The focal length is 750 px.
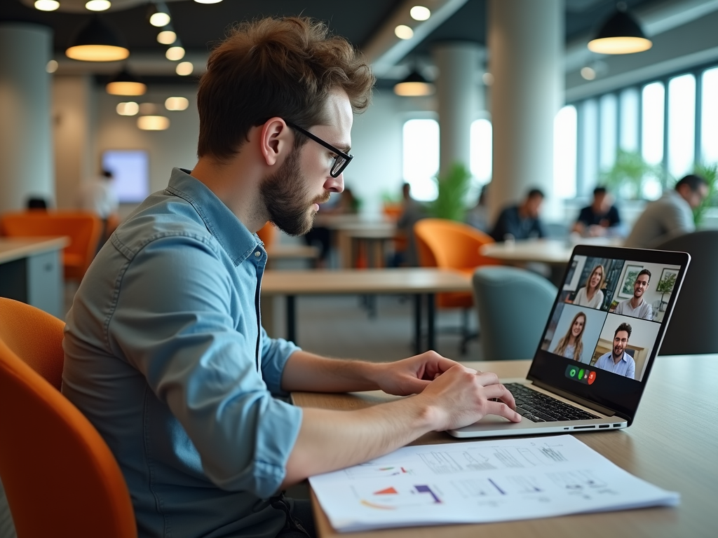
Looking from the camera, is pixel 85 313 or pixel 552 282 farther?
pixel 552 282

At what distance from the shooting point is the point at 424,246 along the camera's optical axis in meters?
5.35

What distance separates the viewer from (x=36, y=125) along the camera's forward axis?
1023cm

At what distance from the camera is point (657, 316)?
3.67 ft

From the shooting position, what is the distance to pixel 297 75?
1.12m

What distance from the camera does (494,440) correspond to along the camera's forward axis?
3.36 feet

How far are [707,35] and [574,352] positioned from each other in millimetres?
9167

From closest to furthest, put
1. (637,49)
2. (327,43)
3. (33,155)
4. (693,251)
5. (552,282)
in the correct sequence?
1. (327,43)
2. (693,251)
3. (552,282)
4. (637,49)
5. (33,155)

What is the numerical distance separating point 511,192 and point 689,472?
698 centimetres

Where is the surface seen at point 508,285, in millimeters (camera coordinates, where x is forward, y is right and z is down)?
(2430, 485, 53)

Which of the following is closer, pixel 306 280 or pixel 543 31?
pixel 306 280

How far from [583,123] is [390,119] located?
487 cm

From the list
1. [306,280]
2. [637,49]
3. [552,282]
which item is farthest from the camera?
[637,49]

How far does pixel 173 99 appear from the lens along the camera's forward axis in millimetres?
14445

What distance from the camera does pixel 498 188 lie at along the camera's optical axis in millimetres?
7820

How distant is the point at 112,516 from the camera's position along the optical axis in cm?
89

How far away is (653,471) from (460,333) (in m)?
4.95

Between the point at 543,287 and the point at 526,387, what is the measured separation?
3.80ft

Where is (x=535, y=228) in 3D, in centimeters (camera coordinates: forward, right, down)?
(672, 158, -37)

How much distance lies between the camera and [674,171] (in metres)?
9.80

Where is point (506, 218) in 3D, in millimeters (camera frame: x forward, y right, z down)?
(6582, 1295, -440)

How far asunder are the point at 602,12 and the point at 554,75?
10.0 ft

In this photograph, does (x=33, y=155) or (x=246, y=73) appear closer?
(x=246, y=73)
